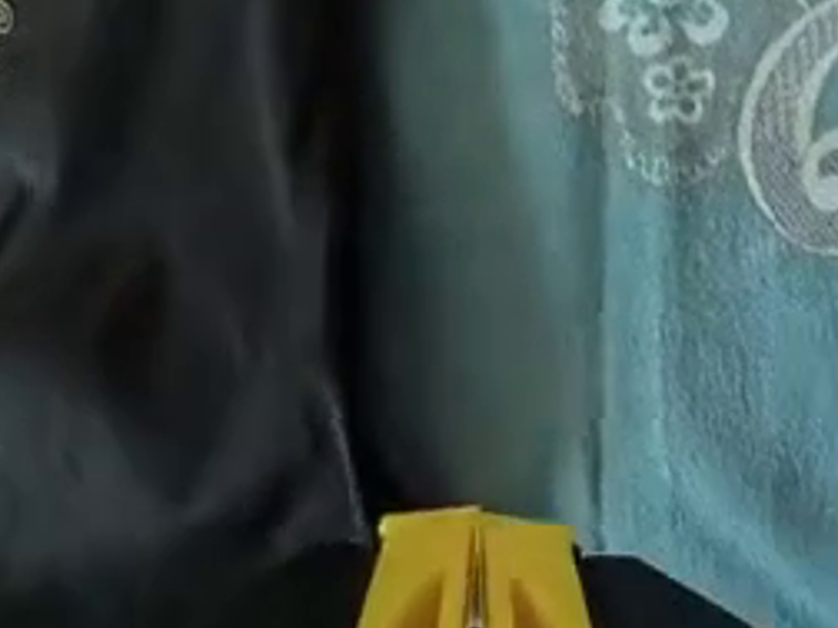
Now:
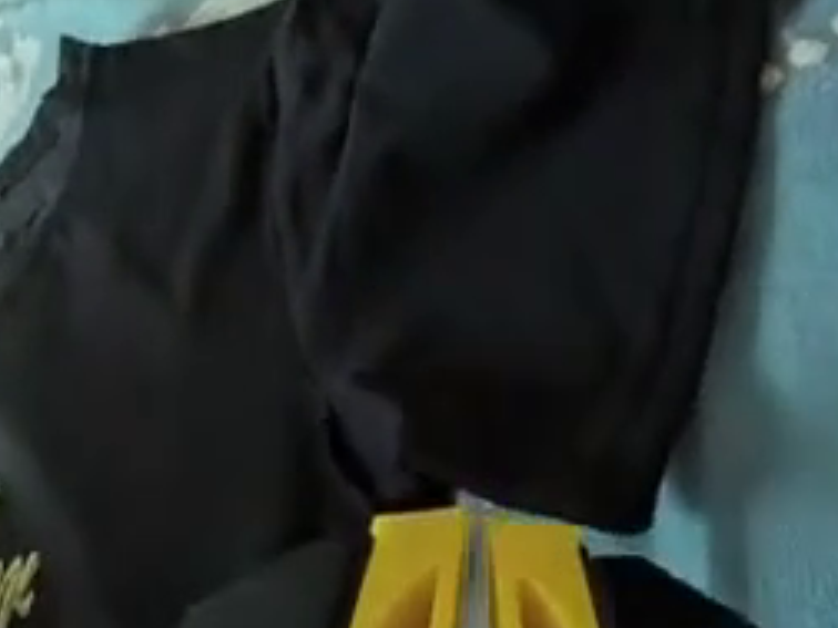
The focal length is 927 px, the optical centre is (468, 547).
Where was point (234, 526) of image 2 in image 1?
out of view
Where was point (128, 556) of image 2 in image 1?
out of view
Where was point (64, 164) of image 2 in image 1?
out of view
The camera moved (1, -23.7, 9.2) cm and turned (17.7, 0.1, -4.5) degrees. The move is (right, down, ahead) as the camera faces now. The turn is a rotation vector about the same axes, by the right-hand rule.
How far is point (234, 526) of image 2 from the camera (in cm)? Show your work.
In image 1: out of view, so can't triangulate
Depth ≈ 32.0 cm
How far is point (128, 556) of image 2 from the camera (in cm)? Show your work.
In image 1: out of view, so can't triangulate
Depth ≈ 35.1 cm
